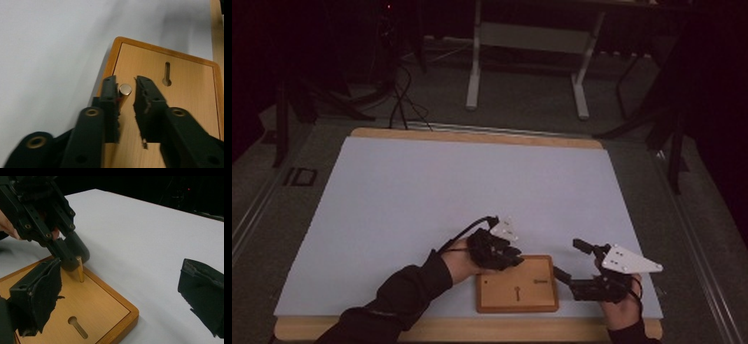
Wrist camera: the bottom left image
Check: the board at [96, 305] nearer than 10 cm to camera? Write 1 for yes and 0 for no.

0

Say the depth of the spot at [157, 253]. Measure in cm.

It's about 29.1 cm away.

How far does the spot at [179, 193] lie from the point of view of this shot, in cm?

About 189.9 cm from the camera.

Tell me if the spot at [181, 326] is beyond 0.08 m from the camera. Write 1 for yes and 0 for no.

1

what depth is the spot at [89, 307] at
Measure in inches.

Roughly 7.3 in.

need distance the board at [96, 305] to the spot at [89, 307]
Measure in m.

Close to 0.010 m.

